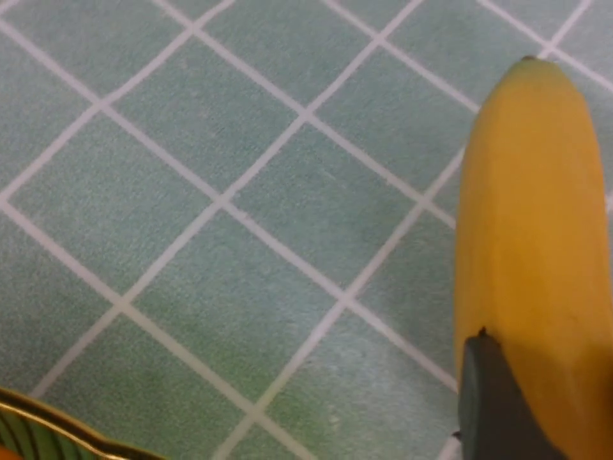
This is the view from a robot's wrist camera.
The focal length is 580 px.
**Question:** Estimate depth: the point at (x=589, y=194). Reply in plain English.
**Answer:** 11.7 centimeters or so.

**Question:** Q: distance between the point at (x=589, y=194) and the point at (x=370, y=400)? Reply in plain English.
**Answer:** Approximately 7.9 centimeters.

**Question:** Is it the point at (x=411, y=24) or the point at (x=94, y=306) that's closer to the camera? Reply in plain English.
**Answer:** The point at (x=94, y=306).

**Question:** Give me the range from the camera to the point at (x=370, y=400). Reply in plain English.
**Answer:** The depth is 15.8 centimeters.

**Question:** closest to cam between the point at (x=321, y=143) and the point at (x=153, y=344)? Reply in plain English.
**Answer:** The point at (x=153, y=344), I think.

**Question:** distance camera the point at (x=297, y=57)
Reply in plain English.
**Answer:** The camera is 20.2 centimeters from the point at (x=297, y=57).

